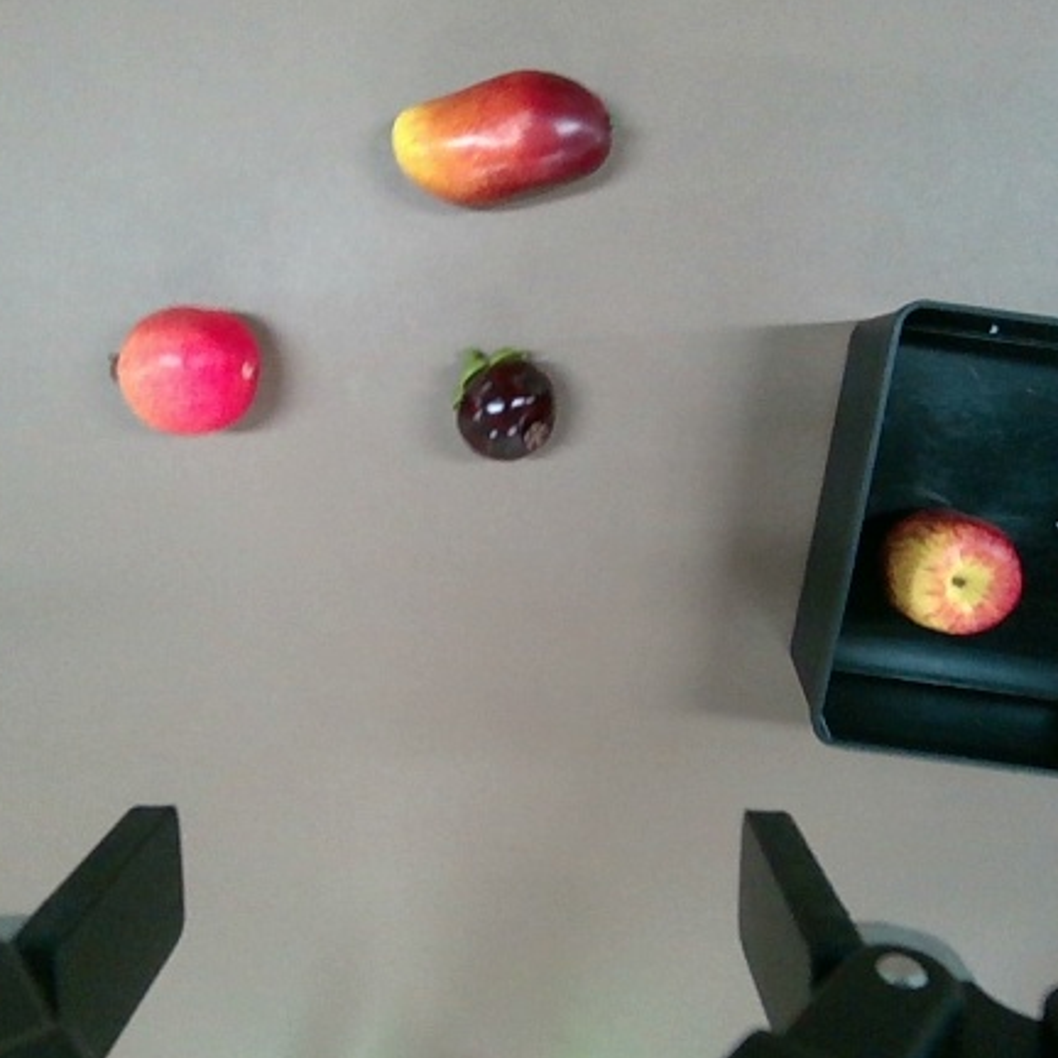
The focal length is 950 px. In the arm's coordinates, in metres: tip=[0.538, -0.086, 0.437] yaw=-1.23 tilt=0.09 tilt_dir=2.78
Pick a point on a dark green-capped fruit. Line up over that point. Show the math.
Dark green-capped fruit: at (503, 405)
Going straight down, the gripper lands at: (544, 487)
Gap right in the picture ≈ -0.020 m
Gap up in the picture ≈ 0.056 m
Picture right, in the arm's axes = (cos(yaw), sin(yaw)) = (cos(-1.23), sin(-1.23)) = (0.334, -0.942)
Picture up, in the arm's axes = (-sin(yaw), cos(yaw)) = (0.942, 0.334)
Move = gap right * picture right + gap up * picture up = -0.020 * (0.334, -0.942) + 0.056 * (0.942, 0.334) = (0.046, 0.038) m
Target = tip + move = (0.538, -0.086) + (0.046, 0.038) = (0.584, -0.048) m
Length of the move = sqrt(0.046^2 + 0.038^2) = 0.060 m
Lined up to begin with (within 0.02 m)? 0.060 >= 0.02, so no
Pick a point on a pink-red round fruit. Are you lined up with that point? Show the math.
Pink-red round fruit: at (187, 366)
Going straight down, the gripper lands at: (544, 487)
Gap right in the picture ≈ -0.197 m
Gap up in the picture ≈ 0.083 m
Picture right, in the arm's axes = (cos(yaw), sin(yaw)) = (cos(-1.23), sin(-1.23)) = (0.334, -0.942)
Picture up, in the arm's axes = (-sin(yaw), cos(yaw)) = (0.942, 0.334)
Move = gap right * picture right + gap up * picture up = -0.197 * (0.334, -0.942) + 0.083 * (0.942, 0.334) = (0.012, 0.213) m
Target = tip + move = (0.538, -0.086) + (0.012, 0.213) = (0.550, 0.127) m
Length of the move = sqrt(0.012^2 + 0.213^2) = 0.213 m
Lined up (within 0.02 m)? 0.213 >= 0.02, so no
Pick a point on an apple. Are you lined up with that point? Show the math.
Apple: at (949, 564)
Going straight down, the gripper lands at: (544, 487)
Gap right in the picture ≈ 0.228 m
Gap up in the picture ≈ -0.036 m
Picture right, in the arm's axes = (cos(yaw), sin(yaw)) = (cos(-1.23), sin(-1.23)) = (0.334, -0.942)
Picture up, in the arm's axes = (-sin(yaw), cos(yaw)) = (0.942, 0.334)
Move = gap right * picture right + gap up * picture up = 0.228 * (0.334, -0.942) + (-0.036) * (0.942, 0.334) = (0.042, -0.227) m
Target = tip + move = (0.538, -0.086) + (0.042, -0.227) = (0.580, -0.313) m
Length of the move = sqrt(0.042^2 + (-0.227)^2) = 0.231 m
Lined up (within 0.02 m)? 0.231 >= 0.02, so no
